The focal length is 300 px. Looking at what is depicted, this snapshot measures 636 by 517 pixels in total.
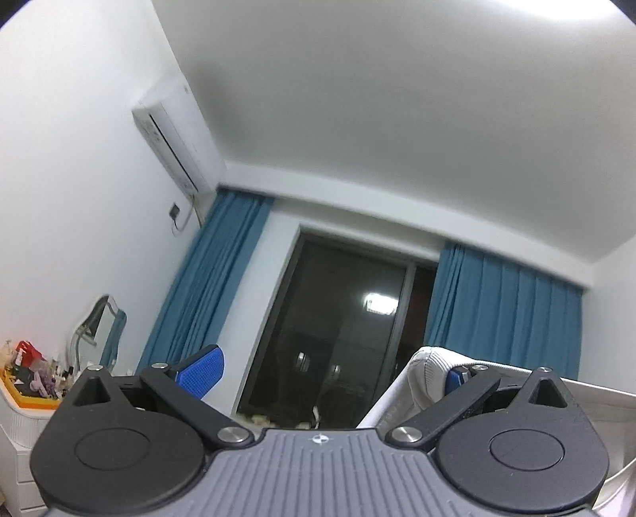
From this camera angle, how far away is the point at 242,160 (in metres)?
2.09

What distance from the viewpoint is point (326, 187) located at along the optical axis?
6.594 ft

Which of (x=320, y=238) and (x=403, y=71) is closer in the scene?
(x=403, y=71)

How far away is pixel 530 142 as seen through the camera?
1129 millimetres

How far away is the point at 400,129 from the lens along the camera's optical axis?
4.666 feet

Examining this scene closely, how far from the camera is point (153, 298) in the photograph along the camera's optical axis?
180.4 centimetres

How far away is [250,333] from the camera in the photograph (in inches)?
77.27

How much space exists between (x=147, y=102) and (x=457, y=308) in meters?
2.23

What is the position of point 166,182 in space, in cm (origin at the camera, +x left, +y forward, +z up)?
(100.4, 166.4, 60.5)

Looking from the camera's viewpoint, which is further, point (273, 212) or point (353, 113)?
point (273, 212)

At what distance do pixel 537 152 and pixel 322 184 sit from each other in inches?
55.78

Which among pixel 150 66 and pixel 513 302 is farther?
pixel 513 302

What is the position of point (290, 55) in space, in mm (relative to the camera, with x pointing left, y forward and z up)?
(152, 1140, 1067)

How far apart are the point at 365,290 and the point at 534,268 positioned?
131.0 centimetres

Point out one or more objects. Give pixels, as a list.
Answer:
- white ribbed garment (427, 374)
- cluttered dresser (31, 381)

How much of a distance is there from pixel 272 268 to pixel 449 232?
4.130ft

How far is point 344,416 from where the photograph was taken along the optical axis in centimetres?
181.7

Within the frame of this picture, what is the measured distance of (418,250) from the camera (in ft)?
6.71
